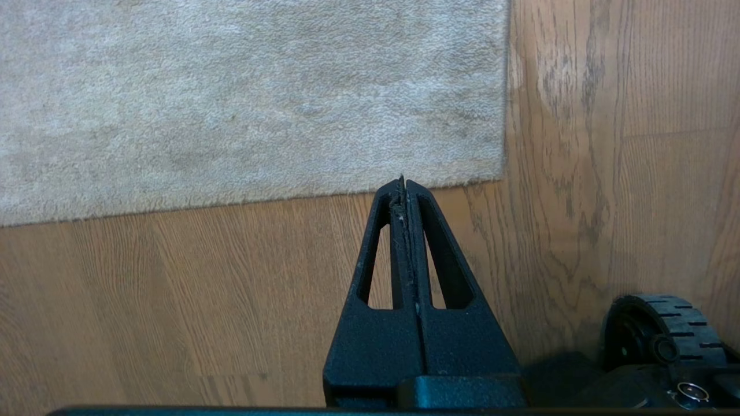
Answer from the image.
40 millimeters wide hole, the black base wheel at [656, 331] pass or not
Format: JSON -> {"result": false}
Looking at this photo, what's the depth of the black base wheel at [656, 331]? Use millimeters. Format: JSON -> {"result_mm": 455}
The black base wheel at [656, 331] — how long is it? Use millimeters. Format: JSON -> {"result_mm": 135}
